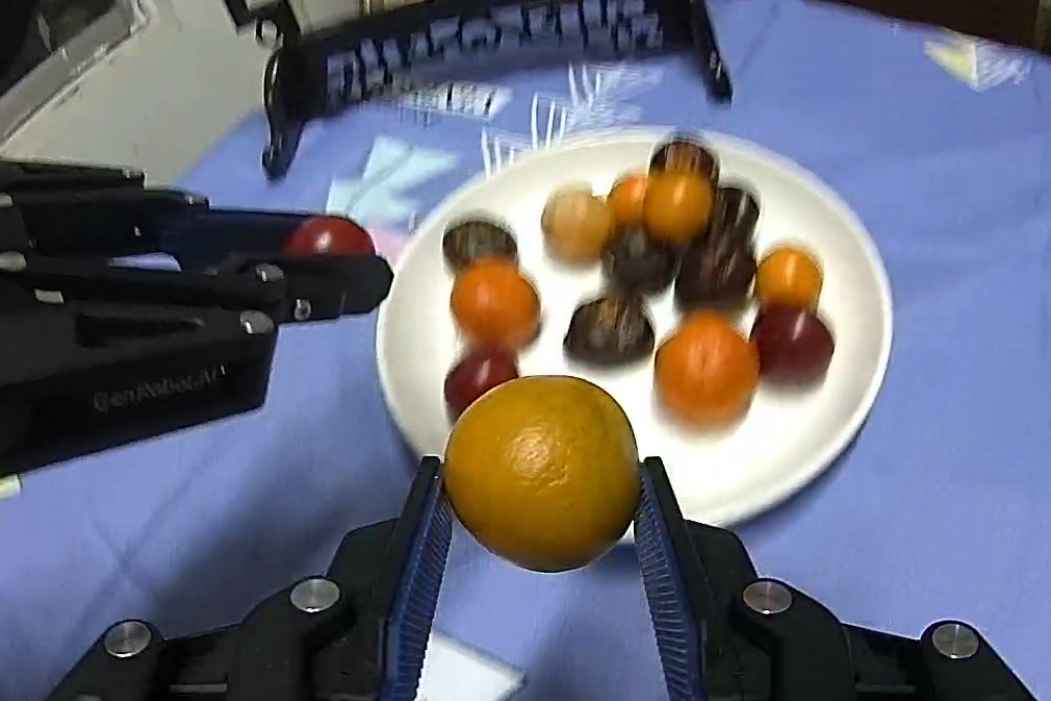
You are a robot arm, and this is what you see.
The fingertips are 14.3 cm off the work surface.
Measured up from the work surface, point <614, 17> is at 4.2 cm.
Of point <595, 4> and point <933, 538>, point <595, 4> is higher.
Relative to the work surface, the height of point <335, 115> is 0.0 cm.
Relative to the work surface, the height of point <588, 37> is 2.7 cm.
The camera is 26.3 cm above the work surface.
